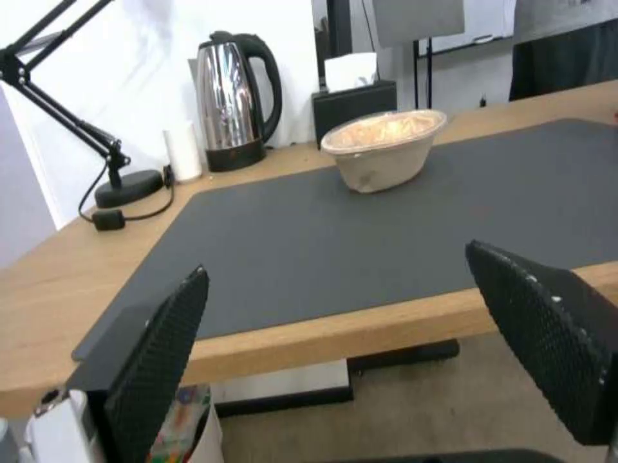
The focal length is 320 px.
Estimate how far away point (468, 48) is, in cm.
254.8
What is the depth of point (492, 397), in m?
1.190
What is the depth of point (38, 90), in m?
0.610
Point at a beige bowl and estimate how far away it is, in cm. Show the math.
Pixel: (383, 148)
Opposite edges: (336, 165), (441, 131)
Size in the image = √((441 - 336)² + (165 - 131)²) = 110 px
Actual size ≈ 15.5 cm
Distance = focal length · actual size / size in the image = 320 · 15.5 / 110 = 45.1 cm
